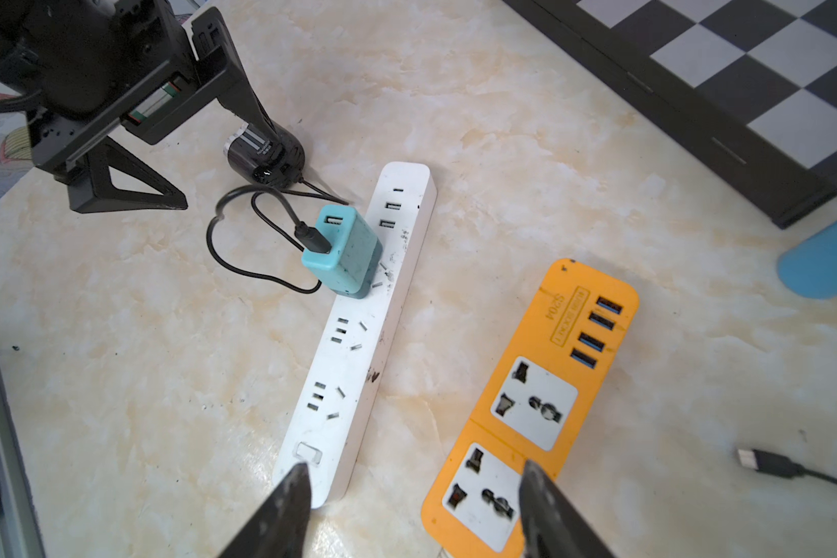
(1) fingers to the orange power strip how far
Solution: 10.2 centimetres
(2) How far does the teal charger lie from the point of view of this shot?
Solution: 19.6 centimetres
(3) Is the teal charger to your left, gripper-wise?
Solution: yes
(4) image from the wrist: is it up or down to get on the teal charger
Solution: up
